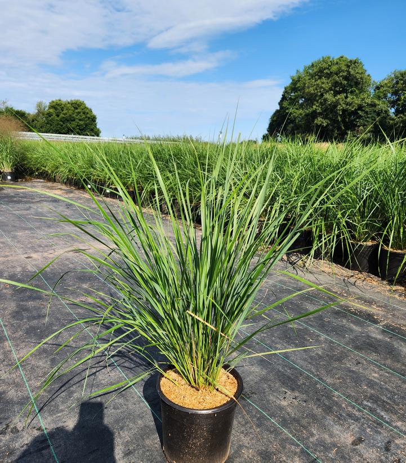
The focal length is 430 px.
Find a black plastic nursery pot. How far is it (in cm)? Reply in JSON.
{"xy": [361, 256], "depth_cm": 308.4}
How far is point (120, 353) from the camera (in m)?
2.064
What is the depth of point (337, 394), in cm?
190.2
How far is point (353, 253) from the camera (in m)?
3.119
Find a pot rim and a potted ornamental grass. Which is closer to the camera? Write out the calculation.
Pot rim: pixel (205, 410), depth: about 152.0 cm
Potted ornamental grass: pixel (359, 227), depth: about 310.7 cm
Depths: 152.0 < 310.7
Closer: pot rim
